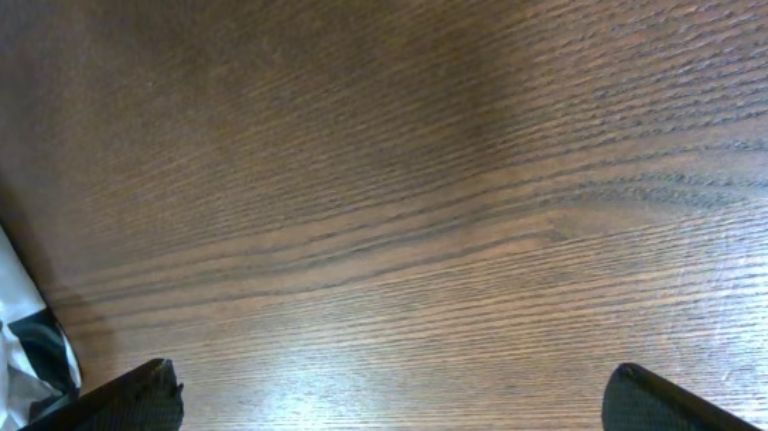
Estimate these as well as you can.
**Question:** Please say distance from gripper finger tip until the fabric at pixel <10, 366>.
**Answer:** Approx. 27.6cm

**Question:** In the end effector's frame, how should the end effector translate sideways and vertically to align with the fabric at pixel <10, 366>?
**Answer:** 21.7cm left, 11.3cm down

